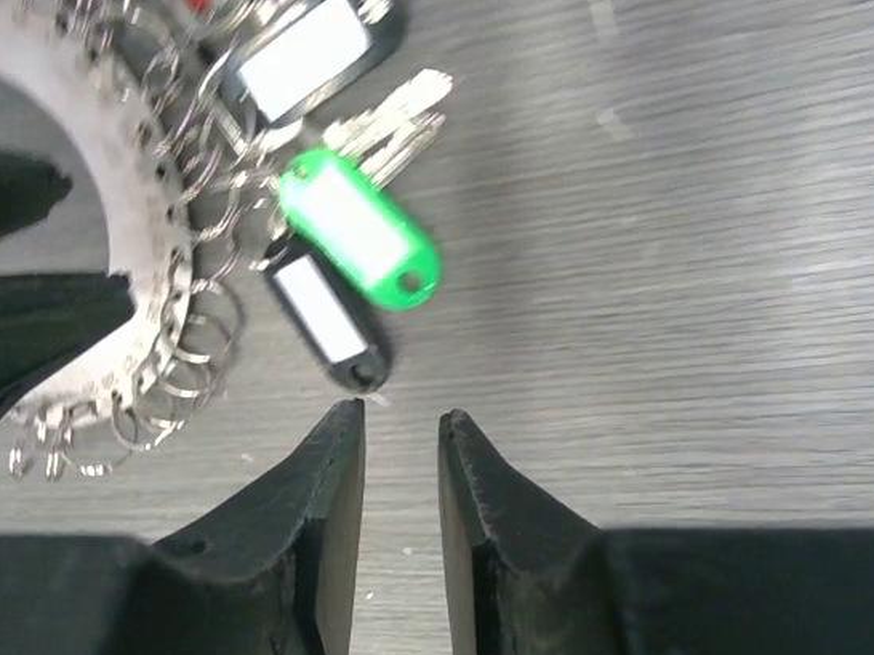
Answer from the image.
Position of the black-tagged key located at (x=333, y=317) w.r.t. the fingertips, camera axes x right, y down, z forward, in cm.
[-1.8, -2.4, 3.5]
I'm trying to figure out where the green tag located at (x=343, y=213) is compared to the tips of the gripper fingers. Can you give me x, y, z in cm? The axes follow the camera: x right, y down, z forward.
[-1.4, -4.9, 2.4]
